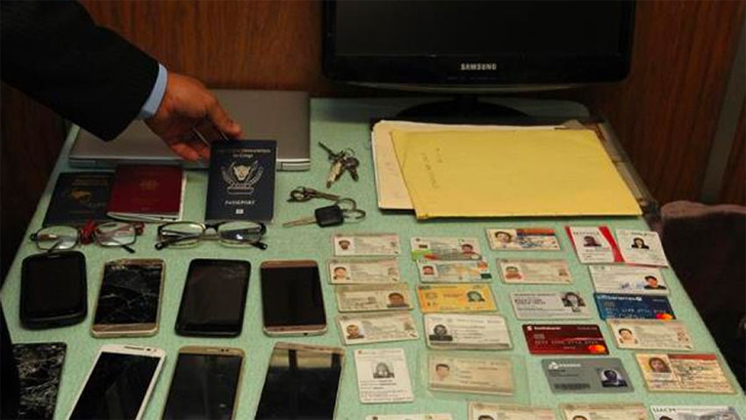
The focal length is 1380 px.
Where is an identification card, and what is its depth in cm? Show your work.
Position in the image: (684, 373)
Edges: (640, 366), (729, 381)
Span in the image = √((729 - 640)² + (381 - 366)²) = 90 px
Physical span ≈ 9.6 cm
Depth = focal length · physical span / span in the image = 1380 · 9.6 / 90 = 147.2 cm
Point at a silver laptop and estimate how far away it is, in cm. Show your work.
Position in the image: (240, 109)
Edges: (68, 156), (307, 119)
Span in the image = √((307 - 68)² + (156 - 119)²) = 242 px
Physical span ≈ 31.3 cm
Depth = focal length · physical span / span in the image = 1380 · 31.3 / 242 = 178.5 cm
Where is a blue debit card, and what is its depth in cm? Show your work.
Position in the image: (634, 307)
Edges: (596, 303), (672, 309)
Span in the image = √((672 - 596)² + (309 - 303)²) = 76 px
Physical span ≈ 8.6 cm
Depth = focal length · physical span / span in the image = 1380 · 8.6 / 76 = 156.2 cm
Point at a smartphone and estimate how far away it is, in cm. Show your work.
Position in the image: (129, 298)
Edges: (111, 336), (147, 259)
Span in the image = √((147 - 111)² + (336 - 259)²) = 85 px
Physical span ≈ 9.3 cm
Depth = focal length · physical span / span in the image = 1380 · 9.3 / 85 = 151.0 cm
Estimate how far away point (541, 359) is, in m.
1.462
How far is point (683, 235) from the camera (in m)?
1.989
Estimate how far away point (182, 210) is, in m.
1.670
